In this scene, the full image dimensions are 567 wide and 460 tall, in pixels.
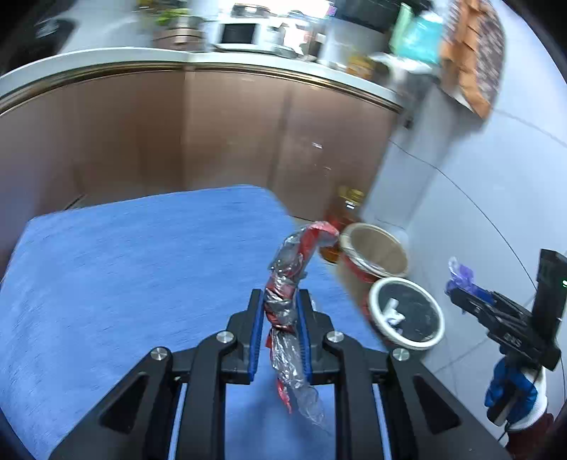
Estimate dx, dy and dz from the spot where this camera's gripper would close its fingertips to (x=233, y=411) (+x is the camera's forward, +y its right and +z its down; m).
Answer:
(0.026, -0.045, 0.131)

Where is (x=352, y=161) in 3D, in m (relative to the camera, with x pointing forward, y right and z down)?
(0.854, 0.307, -0.332)

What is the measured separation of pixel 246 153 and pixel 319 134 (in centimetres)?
32.8

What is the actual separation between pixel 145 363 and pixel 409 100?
945 mm

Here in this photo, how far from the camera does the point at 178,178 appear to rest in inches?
37.65

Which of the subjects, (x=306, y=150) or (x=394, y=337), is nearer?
(x=394, y=337)

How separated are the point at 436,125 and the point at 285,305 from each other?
0.805 meters

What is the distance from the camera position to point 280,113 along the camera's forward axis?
2.534 ft

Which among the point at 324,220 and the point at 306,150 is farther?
the point at 324,220

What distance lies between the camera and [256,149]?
2.903ft

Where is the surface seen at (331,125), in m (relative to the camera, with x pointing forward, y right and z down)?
(0.773, 0.207, -0.456)

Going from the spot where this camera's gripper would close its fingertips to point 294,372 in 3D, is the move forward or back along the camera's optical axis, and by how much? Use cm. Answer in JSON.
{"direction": "back", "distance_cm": 3.0}

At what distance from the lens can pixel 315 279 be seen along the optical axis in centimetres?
30.4

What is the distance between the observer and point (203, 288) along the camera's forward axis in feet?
0.841

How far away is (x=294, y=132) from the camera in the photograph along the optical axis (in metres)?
0.815

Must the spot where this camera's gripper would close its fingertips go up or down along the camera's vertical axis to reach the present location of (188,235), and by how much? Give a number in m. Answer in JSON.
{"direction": "up", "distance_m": 0.040}

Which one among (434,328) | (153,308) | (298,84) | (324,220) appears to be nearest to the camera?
(153,308)

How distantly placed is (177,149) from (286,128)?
0.495m

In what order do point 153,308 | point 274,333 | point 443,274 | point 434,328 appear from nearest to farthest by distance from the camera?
point 274,333 < point 153,308 < point 434,328 < point 443,274

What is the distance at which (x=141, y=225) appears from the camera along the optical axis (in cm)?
31.2

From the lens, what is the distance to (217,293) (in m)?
0.257

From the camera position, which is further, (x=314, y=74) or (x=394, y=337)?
(x=314, y=74)

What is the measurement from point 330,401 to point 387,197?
2.494 feet

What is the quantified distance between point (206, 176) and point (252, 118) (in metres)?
0.373

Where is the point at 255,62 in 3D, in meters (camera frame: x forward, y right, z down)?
(0.637, -0.098, -0.685)

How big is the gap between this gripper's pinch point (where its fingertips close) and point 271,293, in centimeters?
1.7

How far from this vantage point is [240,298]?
10.16 inches
